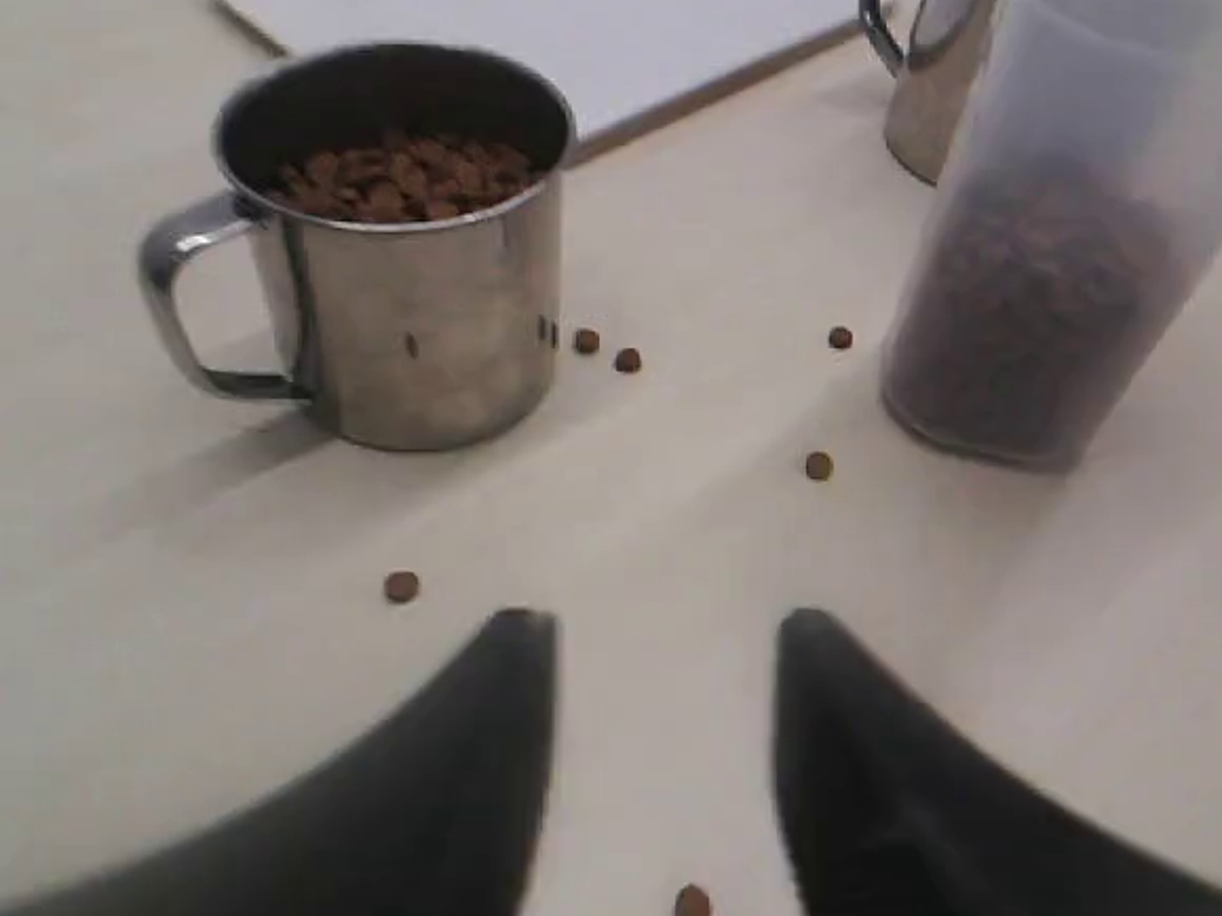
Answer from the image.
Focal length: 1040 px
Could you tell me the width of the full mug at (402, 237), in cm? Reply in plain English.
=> The real-world width of the full mug at (402, 237) is close to 9 cm.
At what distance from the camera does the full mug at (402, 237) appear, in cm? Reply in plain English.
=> The distance between the lens and the full mug at (402, 237) is 22 cm.
